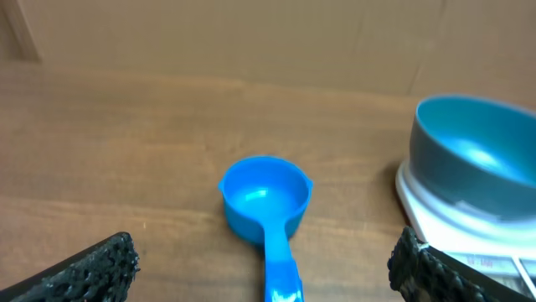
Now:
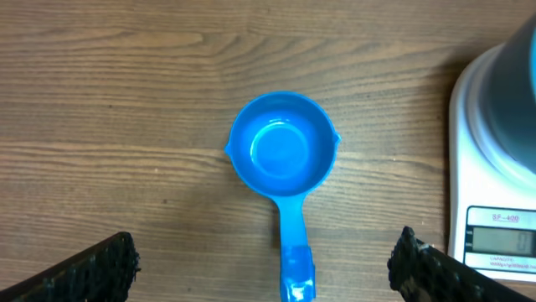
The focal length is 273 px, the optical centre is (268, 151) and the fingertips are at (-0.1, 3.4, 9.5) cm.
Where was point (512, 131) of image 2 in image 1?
[445, 183]
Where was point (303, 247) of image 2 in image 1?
[289, 262]
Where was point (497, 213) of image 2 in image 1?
[471, 259]
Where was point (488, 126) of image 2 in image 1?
[428, 188]
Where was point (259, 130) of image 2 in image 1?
[245, 190]
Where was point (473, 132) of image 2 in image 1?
[419, 196]
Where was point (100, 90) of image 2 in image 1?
[114, 170]
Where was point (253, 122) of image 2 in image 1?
[241, 181]
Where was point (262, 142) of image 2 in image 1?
[247, 197]
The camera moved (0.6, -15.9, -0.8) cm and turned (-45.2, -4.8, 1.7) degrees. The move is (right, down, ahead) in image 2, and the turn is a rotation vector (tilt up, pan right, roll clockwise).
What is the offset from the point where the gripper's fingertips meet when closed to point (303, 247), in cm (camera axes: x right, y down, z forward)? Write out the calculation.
Match in image 1: (289, 262)
Lens distortion: small
With the camera's turn undone = (289, 262) rotated by (45.2, 4.8, -1.7) degrees = (314, 33)
Parallax in y = 33 − 247 = -214 px
Pixels from centre = 33 − 151 = -118 px
Depth = (focal length × move down − pixels from centre × move ahead) ÷ parallax = (273 × (-15.9) − (-118) × (-0.8)) ÷ (-214) = (-4340.7 − 94.4) ÷ (-214) = -4435.1 ÷ (-214) = 20.7 cm
Right of the camera = (x − centre x) × depth ÷ focal length = (303 − 268) × 20.7 ÷ 273 = 2.7 cm
Down from the camera = (y − centre y) × depth ÷ focal length = (247 − 151) × 20.7 ÷ 273 = 7.3 cm
Offset = (right, down, depth) − fingertips = (2.7, 7.3, 20.7) − (-0.1, 3.4, 9.5) = (2.8, 3.9, 11.2) cm
Between the fingers? no
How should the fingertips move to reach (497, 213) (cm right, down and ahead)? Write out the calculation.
Match in image 1: (471, 259)
Lens distortion: small
With the camera's turn undone = (471, 259) rotated by (45.2, 4.8, -1.7) degrees = (514, 24)
Parallax in y = 24 − 213 = -189 px
Pixels from centre = 24 − 151 = -127 px
Depth = (focal length × move down − pixels from centre × move ahead) ÷ parallax = (273 × (-15.9) − (-127) × (-0.8)) ÷ (-189) = (-4340.7 − 101.6) ÷ (-189) = -4442.3 ÷ (-189) = 23.5 cm
Right of the camera ≈ 20.0 cm
Down from the camera ≈ 5.4 cm
Offset = (right, down, depth) − fingertips = (20.0, 5.4, 23.5) − (-0.1, 3.4, 9.5) = (20.1, 2.0, 14.0) cm
Between the fingers? no
